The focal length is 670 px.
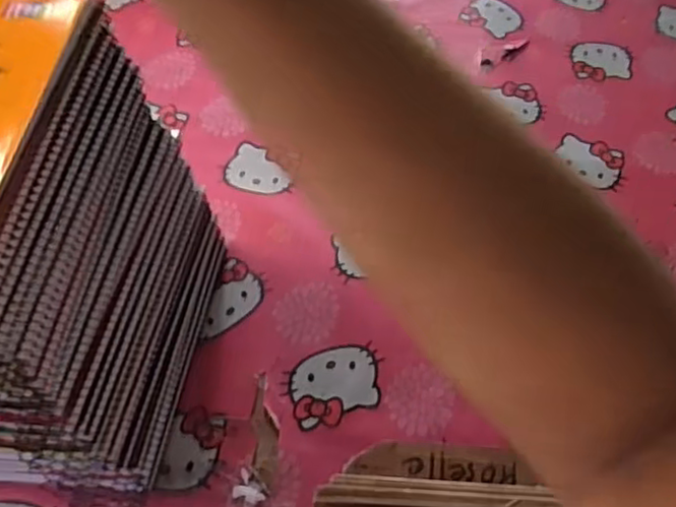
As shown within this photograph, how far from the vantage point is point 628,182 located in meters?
0.701

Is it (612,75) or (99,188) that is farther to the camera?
(612,75)

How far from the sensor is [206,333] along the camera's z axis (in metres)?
0.668

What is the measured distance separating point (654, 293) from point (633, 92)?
2.208 feet

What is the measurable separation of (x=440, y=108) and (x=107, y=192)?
1.216 feet

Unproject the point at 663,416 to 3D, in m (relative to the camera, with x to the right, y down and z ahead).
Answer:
(0.104, 0.053, 0.200)

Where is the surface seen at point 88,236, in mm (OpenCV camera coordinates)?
(-164, -12, 496)

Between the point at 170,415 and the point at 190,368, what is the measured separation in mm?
47

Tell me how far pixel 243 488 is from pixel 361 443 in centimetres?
10.1

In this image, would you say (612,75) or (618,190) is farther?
(612,75)

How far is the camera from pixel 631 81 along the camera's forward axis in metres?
0.787

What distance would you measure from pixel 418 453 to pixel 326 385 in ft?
0.365

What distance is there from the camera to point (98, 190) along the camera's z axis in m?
0.506

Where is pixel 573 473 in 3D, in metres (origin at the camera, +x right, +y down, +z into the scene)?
(0.083, 0.078, 0.225)

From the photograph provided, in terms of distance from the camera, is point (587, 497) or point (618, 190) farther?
point (618, 190)

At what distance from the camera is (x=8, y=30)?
55.0 cm

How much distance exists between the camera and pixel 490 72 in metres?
0.814

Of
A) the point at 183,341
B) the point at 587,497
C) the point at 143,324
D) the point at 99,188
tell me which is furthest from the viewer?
the point at 183,341

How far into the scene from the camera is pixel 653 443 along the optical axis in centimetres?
20.1

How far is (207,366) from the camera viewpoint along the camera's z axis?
0.652m

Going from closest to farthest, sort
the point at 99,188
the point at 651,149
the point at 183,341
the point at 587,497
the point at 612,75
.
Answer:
the point at 587,497 < the point at 99,188 < the point at 183,341 < the point at 651,149 < the point at 612,75

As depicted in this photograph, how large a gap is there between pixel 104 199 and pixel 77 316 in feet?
0.280

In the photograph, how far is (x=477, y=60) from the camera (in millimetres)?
825
